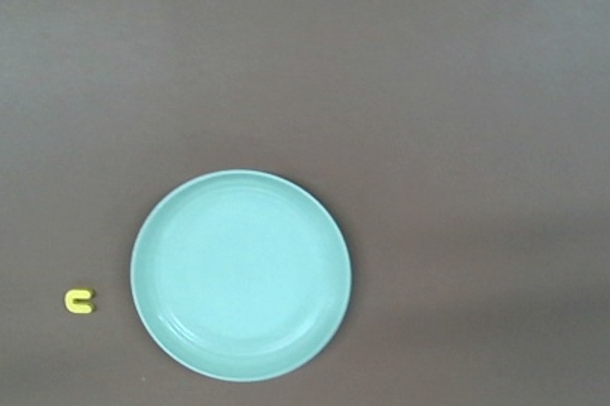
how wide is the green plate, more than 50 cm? no
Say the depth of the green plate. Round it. 55 cm
